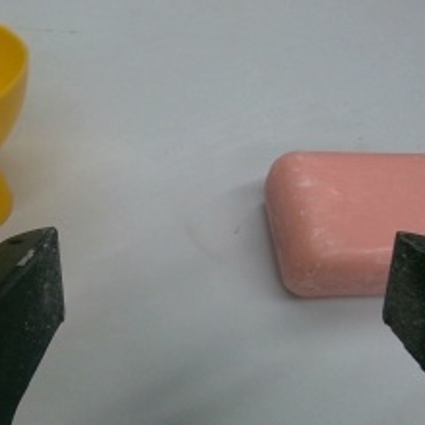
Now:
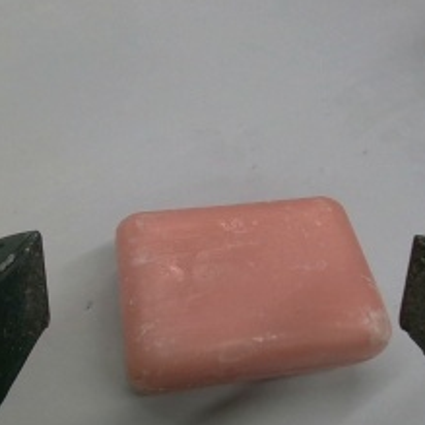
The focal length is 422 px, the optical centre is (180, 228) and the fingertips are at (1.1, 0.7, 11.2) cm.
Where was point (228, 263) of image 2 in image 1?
[376, 192]
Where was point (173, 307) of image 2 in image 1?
[337, 218]
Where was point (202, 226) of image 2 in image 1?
[351, 164]
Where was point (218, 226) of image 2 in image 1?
[364, 165]
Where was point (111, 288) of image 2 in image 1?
[256, 216]
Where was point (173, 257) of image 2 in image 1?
[332, 183]
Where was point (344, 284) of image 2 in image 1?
out of view
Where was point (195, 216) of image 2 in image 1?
[344, 156]
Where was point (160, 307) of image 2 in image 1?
[327, 217]
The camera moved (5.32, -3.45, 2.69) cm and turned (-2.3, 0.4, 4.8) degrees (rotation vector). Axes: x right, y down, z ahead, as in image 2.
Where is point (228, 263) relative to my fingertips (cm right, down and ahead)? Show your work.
Same point in image 1: (376, 192)
Lens distortion: small
Without the rotation = (376, 192) rotated by (2.3, -0.4, -4.8) degrees = (369, 159)
Shift in x = 369 − 228 = 141 px
Pixels from centre = 369 − 180 = 189 px
Depth = (focal length × move right − pixels from centre × move ahead) ÷ shift = (422 × 5.32 − 189 × 2.69) ÷ 141 = (2245.04 − 508.41) ÷ 141 = 1736.63 ÷ 141 = 12.3 cm
Right of the camera = (x − centre x) × depth ÷ focal length = (228 − 180) × 12.3 ÷ 422 = 1.4 cm
Down from the camera = (y − centre y) × depth ÷ focal length = (263 − 228) × 12.3 ÷ 422 = 1.0 cm
From the fingertips = (right, down, depth) − fingertips = (1.4, 1.0, 12.3) − (1.1, 0.7, 11.2) = (0.3, 0.3, 1.1) cm
Between the fingers? maybe
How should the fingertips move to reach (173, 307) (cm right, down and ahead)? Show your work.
Same point in image 1: (337, 218)
Lens distortion: small
Without the rotation = (337, 218) rotated by (2.3, -0.4, -4.8) degrees = (332, 188)
Shift in x = 332 − 173 = 159 px
Pixels from centre = 332 − 180 = 152 px
Depth = (focal length × move right − pixels from centre × move ahead) ÷ shift = (422 × 5.32 − 152 × 2.69) ÷ 159 = (2245.04 − 408.88) ÷ 159 = 1836.16 ÷ 159 = 11.5 cm
Right of the camera = (x − centre x) × depth ÷ focal length = (173 − 180) × 11.5 ÷ 422 = -0.2 cm
Down from the camera = (y − centre y) × depth ÷ focal length = (307 − 228) × 11.5 ÷ 422 = 2.2 cm
From the fingertips = (right, down, depth) − fingertips = (-0.2, 2.2, 11.5) − (1.1, 0.7, 11.2) = (-1.3, 1.5, 0.3) cm
Between the fingers? maybe
